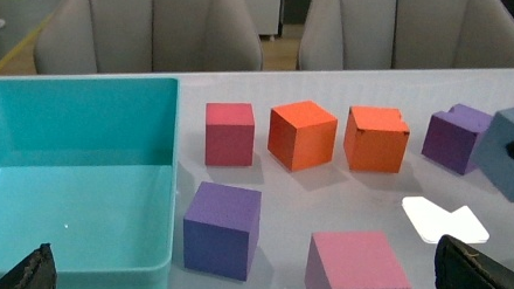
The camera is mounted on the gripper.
[request] State the distance between the gripper fingertips and the pink cube near [358, 282].
[reply] Around 27.5 cm
[request] Estimate the camera's range to the purple cube near [222, 217].
[reply] Around 40.3 cm
